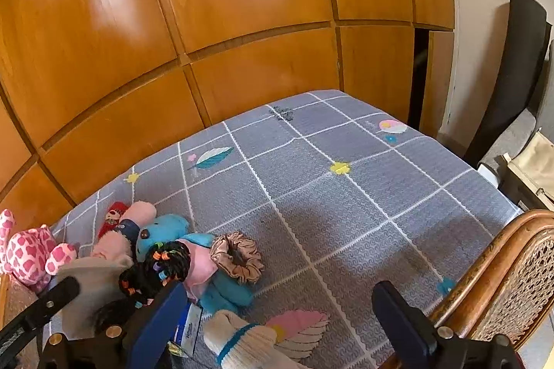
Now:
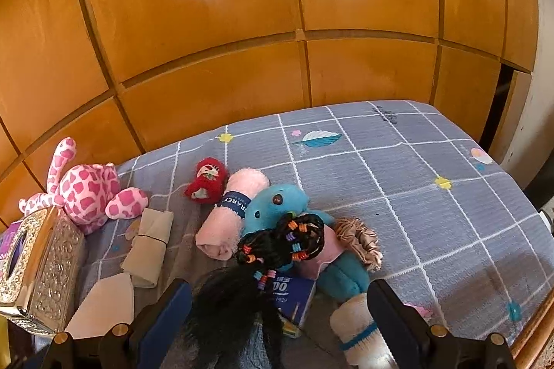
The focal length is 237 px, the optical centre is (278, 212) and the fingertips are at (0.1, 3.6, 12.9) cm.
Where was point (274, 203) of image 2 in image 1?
[142, 238]
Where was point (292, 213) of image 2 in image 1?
[158, 244]
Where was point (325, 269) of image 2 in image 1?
[206, 289]
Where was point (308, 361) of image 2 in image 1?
out of view
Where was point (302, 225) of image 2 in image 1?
[164, 254]
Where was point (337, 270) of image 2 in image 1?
[213, 289]
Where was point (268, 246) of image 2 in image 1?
[141, 278]
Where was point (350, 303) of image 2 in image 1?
[214, 319]
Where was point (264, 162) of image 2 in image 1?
[163, 194]
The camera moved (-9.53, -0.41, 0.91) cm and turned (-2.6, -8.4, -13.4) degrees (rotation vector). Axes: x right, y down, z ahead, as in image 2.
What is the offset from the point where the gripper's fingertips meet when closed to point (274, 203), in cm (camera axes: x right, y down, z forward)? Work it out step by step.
In image 1: (142, 238)
Lens distortion: too large to triangulate
Estimated depth: about 20.7 cm
Right of the camera = (x - centre x) * depth / focal length = (274 - 278) * 20.7 / 237 = -0.3 cm
Down from the camera = (y - centre y) * depth / focal length = (203 - 212) * 20.7 / 237 = -0.8 cm
From the fingertips = (right, down, depth) - fingertips = (-0.3, -0.8, 20.7) - (0.1, 3.6, 12.9) = (-0.4, -4.4, 7.8) cm
Between the fingers? no
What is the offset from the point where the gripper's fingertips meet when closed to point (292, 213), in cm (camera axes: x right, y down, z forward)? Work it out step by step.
In image 1: (158, 244)
Lens distortion: too large to triangulate
Estimated depth: about 20.3 cm
Right of the camera = (x - centre x) * depth / focal length = (292 - 278) * 20.3 / 237 = 1.2 cm
Down from the camera = (y - centre y) * depth / focal length = (213 - 212) * 20.3 / 237 = 0.1 cm
From the fingertips = (right, down, depth) - fingertips = (1.2, 0.1, 20.3) - (0.1, 3.6, 12.9) = (1.1, -3.5, 7.4) cm
Between the fingers? no
